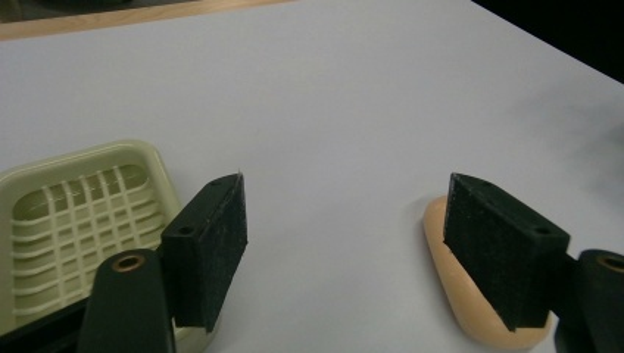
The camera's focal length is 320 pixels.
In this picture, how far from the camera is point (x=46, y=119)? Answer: Point (x=46, y=119) sits about 22.8 cm away.
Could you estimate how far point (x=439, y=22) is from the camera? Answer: Depth: 40.9 cm.
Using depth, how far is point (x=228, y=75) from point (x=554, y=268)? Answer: They're about 27.5 cm apart.
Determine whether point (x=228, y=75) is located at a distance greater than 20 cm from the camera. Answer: Yes.
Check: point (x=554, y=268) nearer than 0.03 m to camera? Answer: No.
